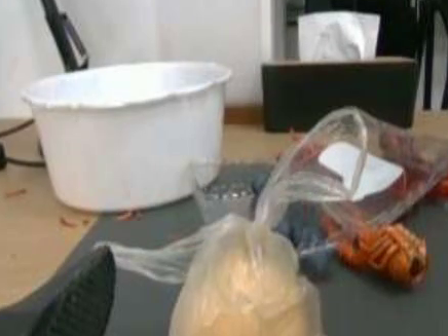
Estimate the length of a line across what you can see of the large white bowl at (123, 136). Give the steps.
True size ≈ 18.4 cm
Endpoints: (42, 145), (222, 127)
Size in the image = √((222 - 42)² + (145 - 127)²) = 181 px
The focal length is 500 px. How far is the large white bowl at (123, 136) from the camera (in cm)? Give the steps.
Depth = focal length × true size / size in the image = 500 × 18.4 / 181 = 50.8 cm
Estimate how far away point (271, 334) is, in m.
0.269
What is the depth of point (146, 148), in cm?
49.4
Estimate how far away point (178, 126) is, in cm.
50.4
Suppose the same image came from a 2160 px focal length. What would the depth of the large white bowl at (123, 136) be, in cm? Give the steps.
Depth = focal length × true size / size in the image = 2160 × 18.4 / 181 = 219.6 cm
